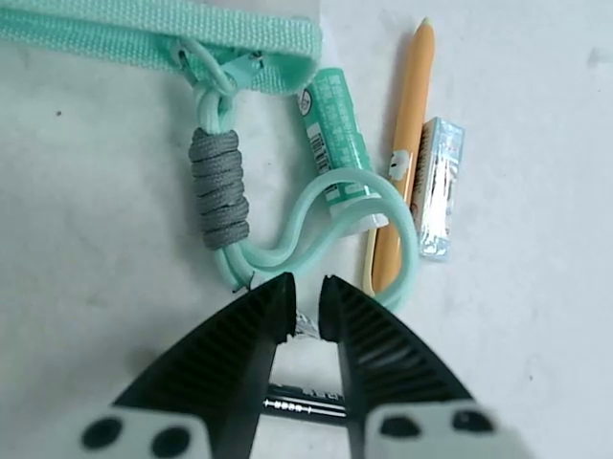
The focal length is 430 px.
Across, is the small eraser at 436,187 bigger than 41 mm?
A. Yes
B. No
B.
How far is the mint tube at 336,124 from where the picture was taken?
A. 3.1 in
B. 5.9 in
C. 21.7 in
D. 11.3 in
B.
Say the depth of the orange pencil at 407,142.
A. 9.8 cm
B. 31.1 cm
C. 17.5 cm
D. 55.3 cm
C.
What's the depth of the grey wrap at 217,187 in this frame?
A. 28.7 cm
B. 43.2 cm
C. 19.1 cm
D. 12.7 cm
D.
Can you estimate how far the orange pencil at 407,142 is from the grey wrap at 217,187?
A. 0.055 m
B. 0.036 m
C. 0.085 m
C.
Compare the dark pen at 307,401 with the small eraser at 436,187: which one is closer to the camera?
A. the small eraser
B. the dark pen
B.
